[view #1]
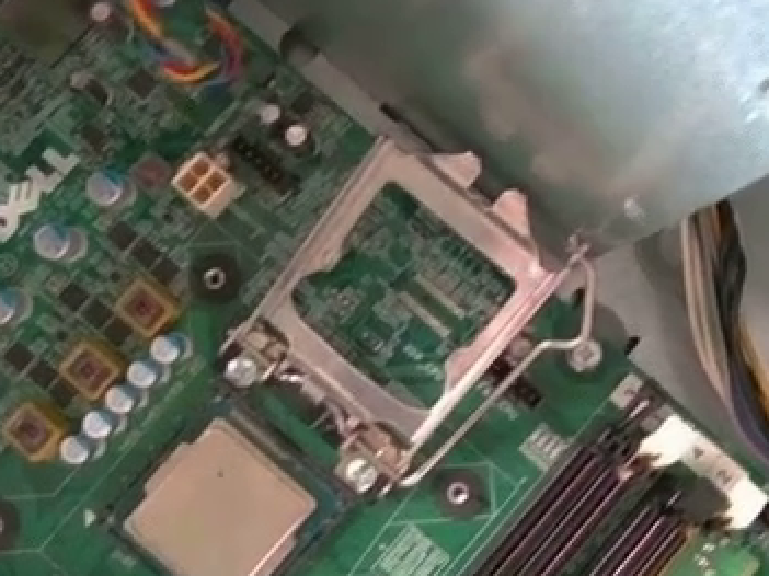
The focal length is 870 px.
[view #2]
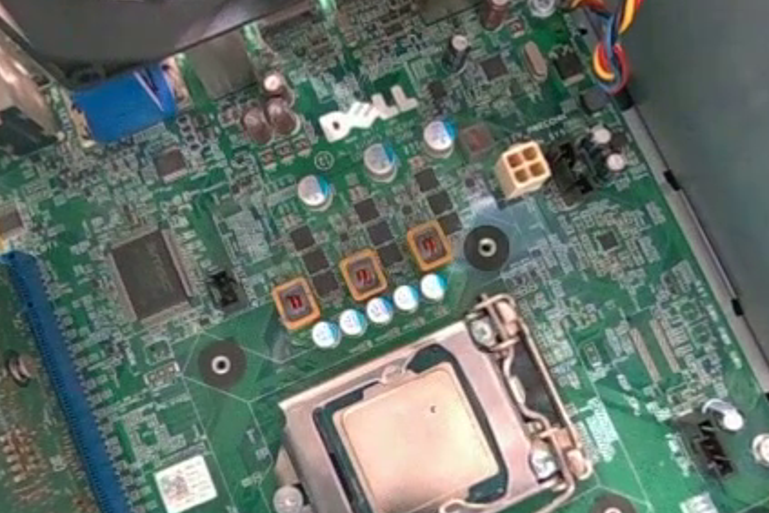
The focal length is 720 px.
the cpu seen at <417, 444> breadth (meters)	0.03
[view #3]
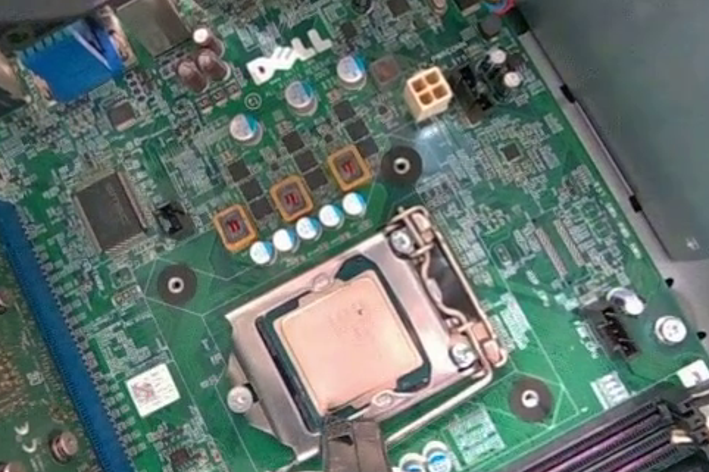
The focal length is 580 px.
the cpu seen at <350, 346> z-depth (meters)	0.16
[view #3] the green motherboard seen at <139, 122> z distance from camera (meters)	0.18
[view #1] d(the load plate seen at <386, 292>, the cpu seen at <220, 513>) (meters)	0.06
